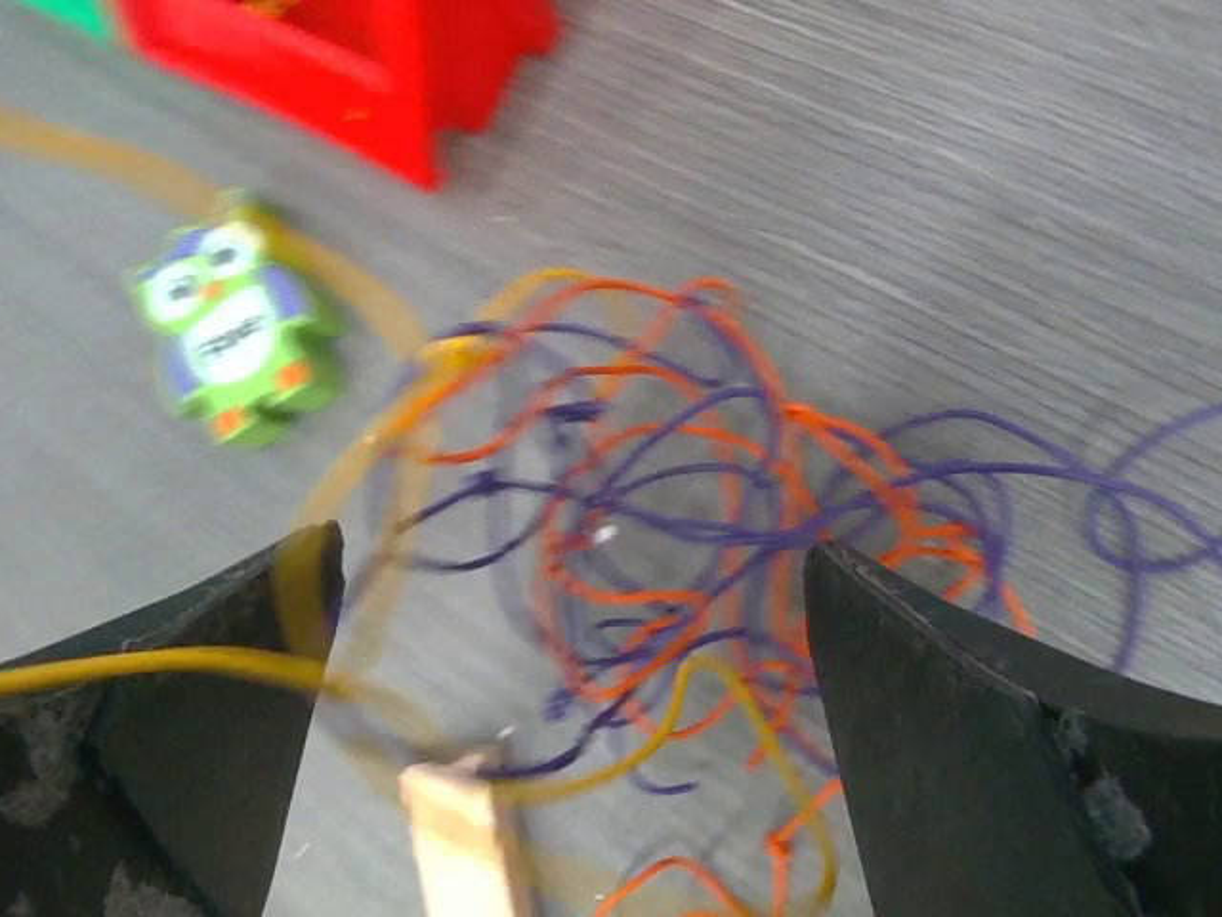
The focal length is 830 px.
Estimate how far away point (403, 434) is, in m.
0.247
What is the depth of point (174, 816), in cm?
9.1
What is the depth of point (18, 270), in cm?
30.3
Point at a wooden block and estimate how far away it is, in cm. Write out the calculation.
Location: (464, 831)
Edge pixels: (415, 853), (516, 831)
Size in pixels = √((516 - 415)² + (853 - 831)²) = 103 px
Physical size ≈ 2.7 cm
Depth = focal length × physical size / size in pixels = 830 × 2.7 / 103 = 21.8 cm
